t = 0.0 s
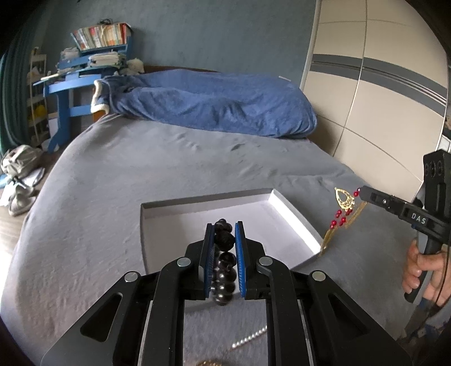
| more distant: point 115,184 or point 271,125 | Point 271,125 |
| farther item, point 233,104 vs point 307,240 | Point 233,104 |
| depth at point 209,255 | 85 mm |
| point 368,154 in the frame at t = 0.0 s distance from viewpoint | 1031 mm |
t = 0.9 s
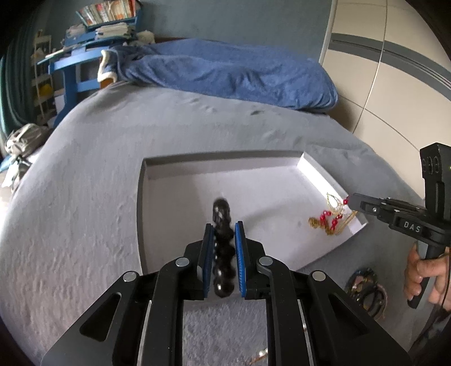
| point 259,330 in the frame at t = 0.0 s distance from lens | 164 mm |
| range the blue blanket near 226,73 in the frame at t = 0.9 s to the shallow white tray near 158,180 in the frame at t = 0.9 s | 767 mm |
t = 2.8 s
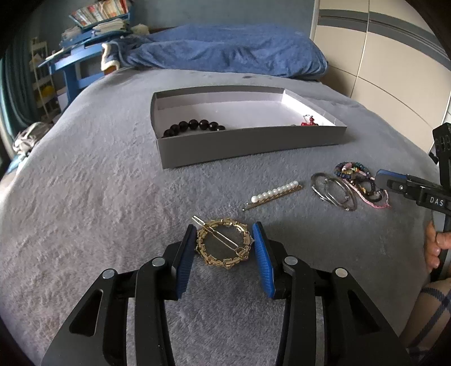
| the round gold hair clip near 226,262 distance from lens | 105 mm |
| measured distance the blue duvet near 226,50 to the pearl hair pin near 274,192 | 973 mm |
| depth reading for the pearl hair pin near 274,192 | 152 mm |
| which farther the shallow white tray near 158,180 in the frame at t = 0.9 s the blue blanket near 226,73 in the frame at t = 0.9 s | The blue blanket |
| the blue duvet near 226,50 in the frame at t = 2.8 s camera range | 753 mm |
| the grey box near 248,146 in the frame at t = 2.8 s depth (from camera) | 183 mm |
